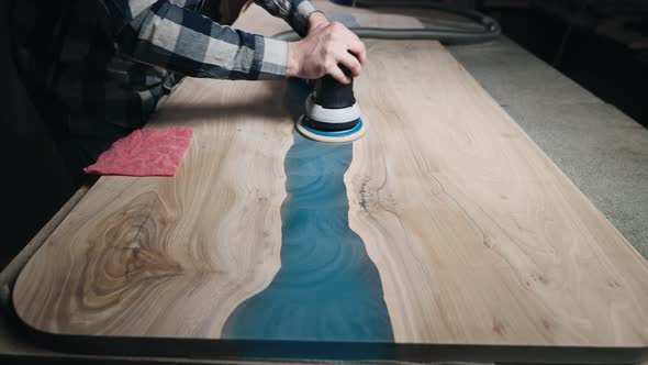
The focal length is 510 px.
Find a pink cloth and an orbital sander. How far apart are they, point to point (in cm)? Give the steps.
Pink cloth: pixel (145, 153), depth ≈ 104.8 cm
Orbital sander: pixel (332, 112), depth ≈ 114.1 cm
Difference in the image plane ≈ 39.7 cm
Depth difference = 114.1 - 104.8 = 9.3 cm
Distance = sqrt(difference in the image plane^2 + depth difference^2) = sqrt(39.7^2 + 9.3^2) = 40.8 cm
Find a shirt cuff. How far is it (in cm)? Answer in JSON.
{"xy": [270, 57], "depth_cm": 110.4}
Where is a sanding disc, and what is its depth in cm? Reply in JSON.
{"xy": [332, 135], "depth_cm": 114.2}
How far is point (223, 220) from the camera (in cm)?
88.3
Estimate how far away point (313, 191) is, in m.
0.96
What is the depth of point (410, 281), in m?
0.78
